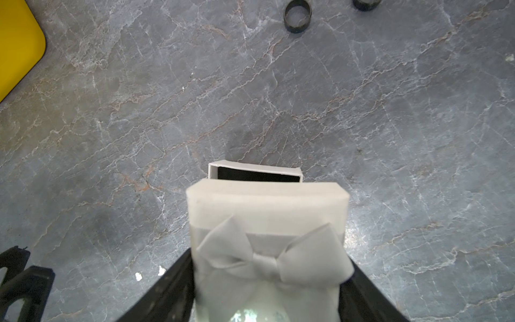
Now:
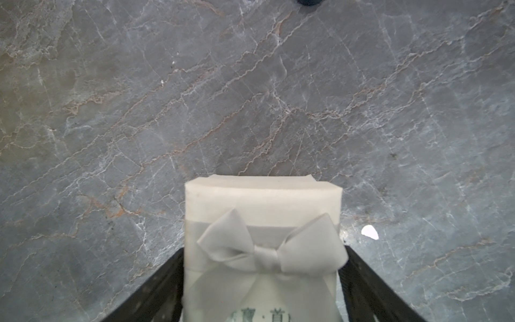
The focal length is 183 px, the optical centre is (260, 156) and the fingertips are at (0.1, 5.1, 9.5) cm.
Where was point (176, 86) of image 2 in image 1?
[193, 91]
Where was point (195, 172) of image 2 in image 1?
[204, 158]
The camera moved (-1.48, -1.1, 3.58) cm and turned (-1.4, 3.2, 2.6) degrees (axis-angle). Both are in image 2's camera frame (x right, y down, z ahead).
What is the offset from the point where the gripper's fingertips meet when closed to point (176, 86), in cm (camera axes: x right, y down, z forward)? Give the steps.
Match in image 1: (193, 91)
Lens distortion: small
Corrected for the turn = (193, 91) rotated by (1.4, -3.2, -2.6) degrees = (177, 88)
Parallax in y = 88 − 86 = 2 px, too small to triangulate
Depth by eye ≈ 13.3 cm
Right of the camera ≈ -6.1 cm
Down from the camera ≈ -4.8 cm
From the fingertips = (right, down, depth) − fingertips = (-6.1, -4.8, 13.3) − (0.1, 5.1, 9.5) = (-6.2, -9.9, 3.8) cm
Between the fingers? no
